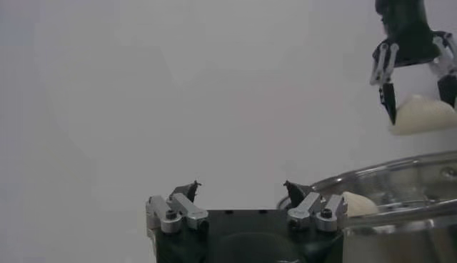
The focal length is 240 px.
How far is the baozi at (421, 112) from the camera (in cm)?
33.3
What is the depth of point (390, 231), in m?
0.191
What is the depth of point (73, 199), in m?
0.551
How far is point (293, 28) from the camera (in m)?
0.733
